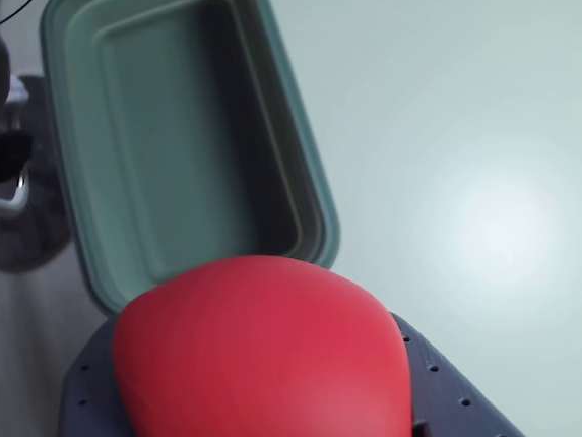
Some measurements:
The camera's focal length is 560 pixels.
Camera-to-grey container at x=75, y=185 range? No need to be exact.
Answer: Approx. 25 centimeters.
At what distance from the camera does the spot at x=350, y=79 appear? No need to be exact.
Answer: Approx. 32 centimeters.
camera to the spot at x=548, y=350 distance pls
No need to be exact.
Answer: Approx. 29 centimeters.
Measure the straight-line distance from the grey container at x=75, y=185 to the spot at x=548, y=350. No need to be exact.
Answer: Approx. 28 centimeters.
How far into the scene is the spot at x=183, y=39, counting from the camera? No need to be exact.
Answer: Approx. 30 centimeters.
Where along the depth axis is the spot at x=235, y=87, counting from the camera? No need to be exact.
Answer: Approx. 30 centimeters.
